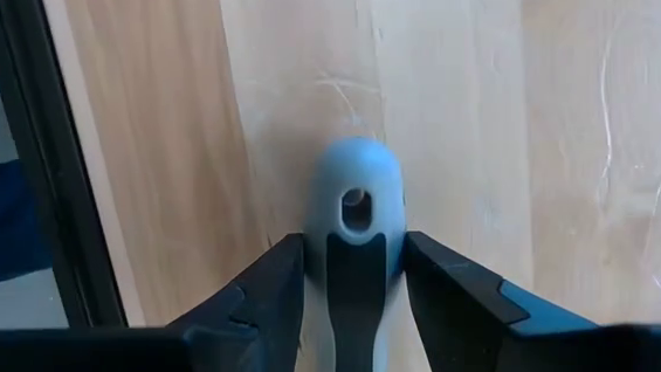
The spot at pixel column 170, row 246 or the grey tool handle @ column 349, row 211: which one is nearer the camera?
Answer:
the grey tool handle @ column 349, row 211
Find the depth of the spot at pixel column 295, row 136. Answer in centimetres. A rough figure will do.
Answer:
approximately 11cm
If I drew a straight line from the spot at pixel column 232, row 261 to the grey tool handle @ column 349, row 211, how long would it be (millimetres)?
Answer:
approximately 49mm
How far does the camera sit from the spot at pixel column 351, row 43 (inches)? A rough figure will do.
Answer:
approximately 4in
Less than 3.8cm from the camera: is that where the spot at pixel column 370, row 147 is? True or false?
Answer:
false
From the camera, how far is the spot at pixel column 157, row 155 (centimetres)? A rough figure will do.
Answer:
approximately 11cm
